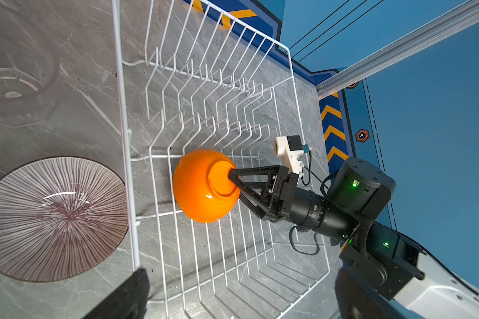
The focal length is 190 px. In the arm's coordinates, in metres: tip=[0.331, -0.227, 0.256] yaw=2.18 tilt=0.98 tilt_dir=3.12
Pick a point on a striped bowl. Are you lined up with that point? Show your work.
Striped bowl: at (50, 217)
Going straight down, the gripper lands at: (127, 246)
Offset right in the image ~ -0.084 m
Offset up in the image ~ 0.035 m
Image right, in the arm's axes = (cos(yaw), sin(yaw)) = (cos(2.18), sin(2.18)) = (-0.572, 0.820)
Image up, in the arm's axes = (-sin(yaw), cos(yaw)) = (-0.820, -0.572)
Move = offset right * image right + offset up * image up = -0.084 * (-0.572, 0.820) + 0.035 * (-0.820, -0.572) = (0.019, -0.089) m
Target = tip + move = (0.331, -0.227) + (0.019, -0.089) = (0.350, -0.316) m
Length of the move = sqrt(0.019**2 + (-0.089)**2) = 0.091 m
Lined up (within 0.02 m)? 0.091 >= 0.02, so no
